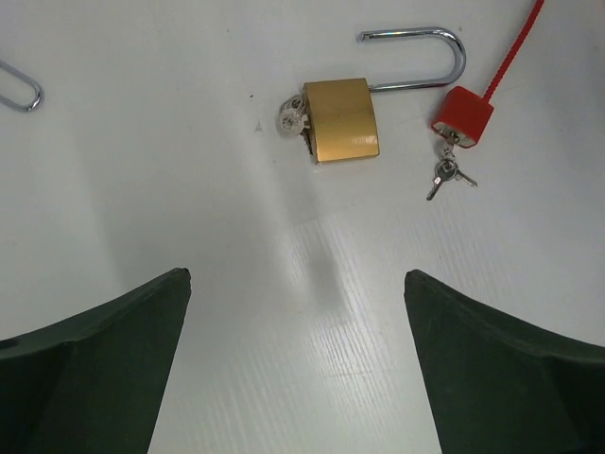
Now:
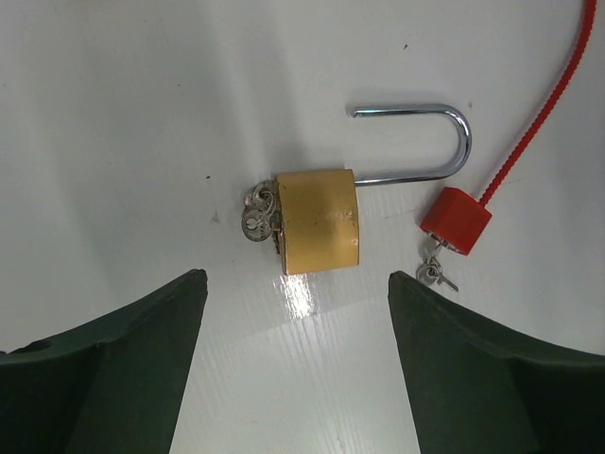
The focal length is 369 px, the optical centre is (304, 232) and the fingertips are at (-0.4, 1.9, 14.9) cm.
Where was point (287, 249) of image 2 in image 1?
[317, 141]
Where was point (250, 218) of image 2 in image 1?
[285, 120]
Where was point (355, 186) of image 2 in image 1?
[370, 92]
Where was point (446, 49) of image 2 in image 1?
out of view
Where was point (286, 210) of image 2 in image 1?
[314, 107]
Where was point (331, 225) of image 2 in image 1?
[352, 120]
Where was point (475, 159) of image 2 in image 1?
[473, 69]
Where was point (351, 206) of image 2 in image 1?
[368, 107]
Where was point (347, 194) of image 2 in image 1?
[363, 94]
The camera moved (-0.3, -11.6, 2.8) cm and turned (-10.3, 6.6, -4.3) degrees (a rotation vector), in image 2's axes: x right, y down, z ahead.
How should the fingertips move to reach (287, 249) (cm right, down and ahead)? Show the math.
In image 1: (317, 141)
Lens distortion: small
Corrected for the turn = (317, 141) rotated by (10.3, -6.6, 4.3) degrees = (284, 66)
Disparity in y = 66 - 249 = -183 px
Pixels from centre = 66 - 232 = -166 px
Depth = (focal length * move down - pixels from centre * move ahead) / disparity = (369 * (-11.6) - (-166) * 2.8) / (-183) = (-4280.4 - (-464.8)) / (-183) = -3815.6 / (-183) = 20.9 cm
Right of the camera = (x - centre x) * depth / focal length = (287 - 304) * 20.9 / 369 = -1.0 cm
Down from the camera = (y - centre y) * depth / focal length = (249 - 232) * 20.9 / 369 = 1.0 cm
From the fingertips = (right, down, depth) - fingertips = (-1.0, 1.0, 20.9) - (-0.4, 1.9, 14.9) = (-0.6, -0.9, 6.0) cm
Between the fingers? no
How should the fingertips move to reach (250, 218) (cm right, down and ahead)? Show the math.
In image 1: (285, 120)
Lens distortion: small
Corrected for the turn = (285, 120) rotated by (10.3, -6.6, 4.3) degrees = (251, 38)
Disparity in y = 38 - 218 = -180 px
Pixels from centre = 38 - 232 = -194 px
Depth = (focal length * move down - pixels from centre * move ahead) / disparity = (369 * (-11.6) - (-194) * 2.8) / (-180) = (-4280.4 - (-543.2)) / (-180) = -3737.2 / (-180) = 20.8 cm
Right of the camera = (x - centre x) * depth / focal length = (250 - 304) * 20.8 / 369 = -3.0 cm
Down from the camera = (y - centre y) * depth / focal length = (218 - 232) * 20.8 / 369 = -0.8 cm
From the fingertips = (right, down, depth) - fingertips = (-3.0, -0.8, 20.8) - (-0.4, 1.9, 14.9) = (-2.6, -2.7, 5.9) cm
Between the fingers? no
